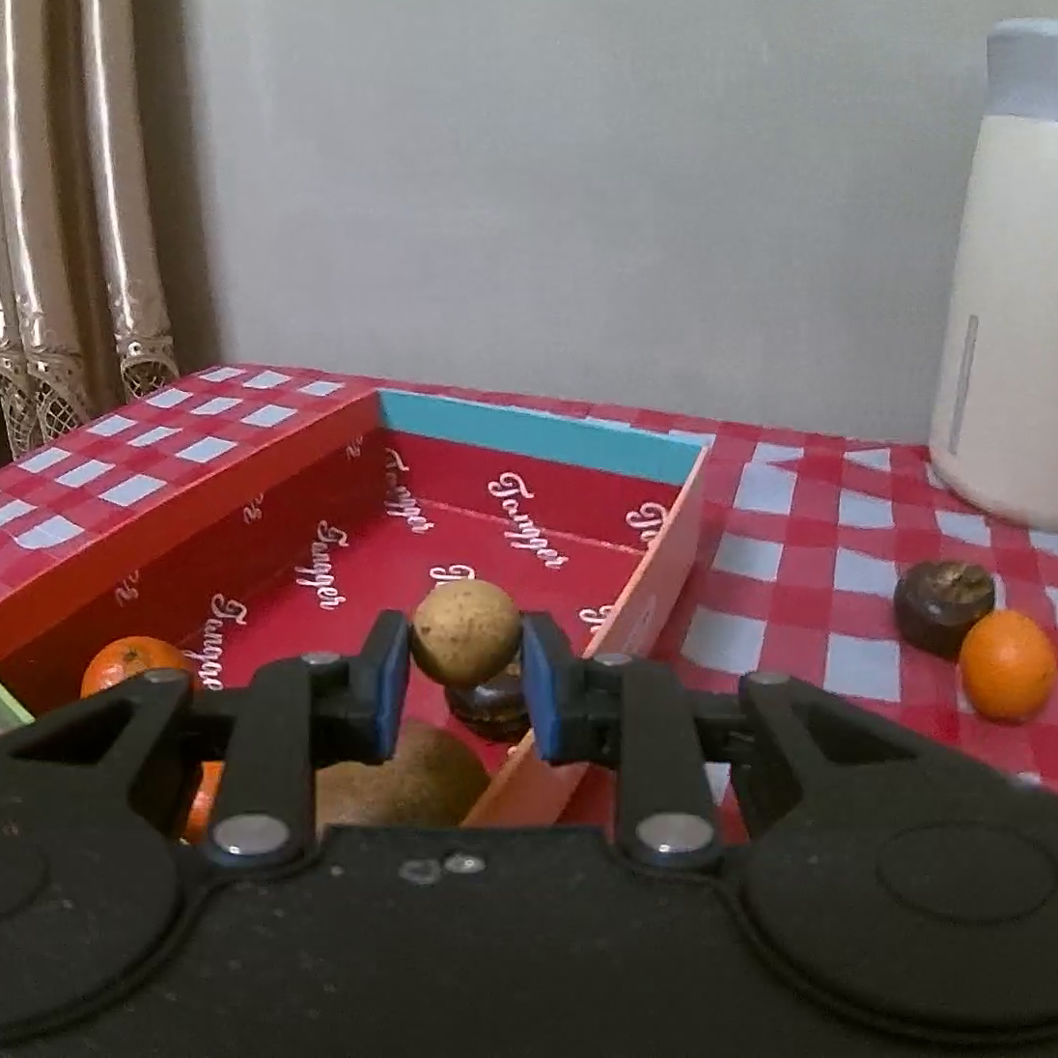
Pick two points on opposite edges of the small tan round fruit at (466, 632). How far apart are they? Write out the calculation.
True span ≈ 2.0 cm
Edges: (464, 687), (468, 579)
Span in pixels = √((468 − 464)² + (687 − 579)²) = 108 px
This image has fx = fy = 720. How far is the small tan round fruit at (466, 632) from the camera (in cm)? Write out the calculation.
Distance from the camera = focal length × true span / span in pixels = 720 × 2.0 / 108 = 13.3 cm
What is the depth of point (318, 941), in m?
0.044
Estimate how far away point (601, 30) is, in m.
0.431
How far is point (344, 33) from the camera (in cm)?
51.4
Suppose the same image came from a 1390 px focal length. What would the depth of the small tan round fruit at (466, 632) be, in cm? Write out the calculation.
Distance from the camera = focal length × true span / span in pixels = 1390 × 2.0 / 108 = 25.7 cm
